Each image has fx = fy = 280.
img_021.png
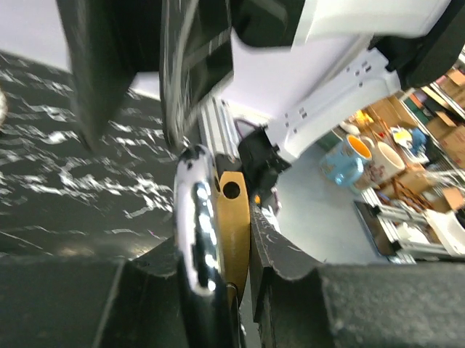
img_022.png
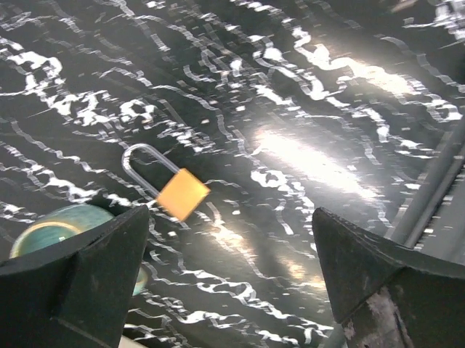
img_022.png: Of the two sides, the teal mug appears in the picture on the left.
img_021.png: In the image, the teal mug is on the right.
